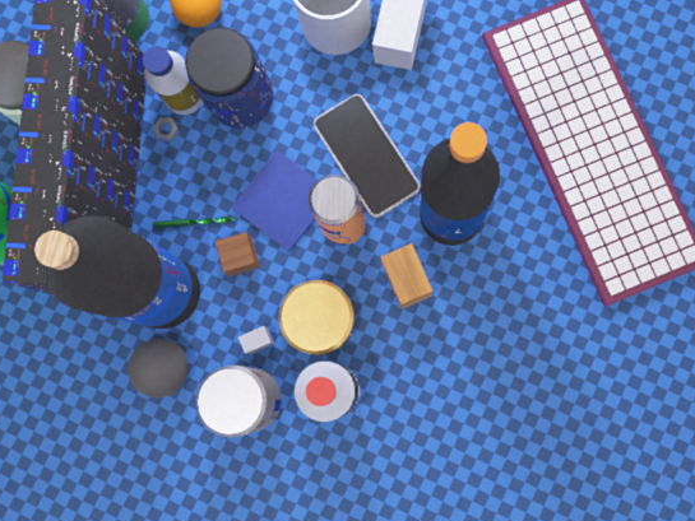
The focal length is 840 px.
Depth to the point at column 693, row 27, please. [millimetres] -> The depth is 1007 mm.
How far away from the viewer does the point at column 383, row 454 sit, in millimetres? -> The depth is 959 mm.
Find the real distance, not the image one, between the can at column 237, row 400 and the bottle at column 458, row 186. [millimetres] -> Approximately 318 mm.
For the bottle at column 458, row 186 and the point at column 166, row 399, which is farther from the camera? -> Probably the point at column 166, row 399.
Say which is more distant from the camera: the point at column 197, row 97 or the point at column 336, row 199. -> The point at column 197, row 97, I'd say.
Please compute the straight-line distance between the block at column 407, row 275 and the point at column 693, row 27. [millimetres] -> Around 467 mm.
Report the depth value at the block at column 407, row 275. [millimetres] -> Roughly 933 mm.
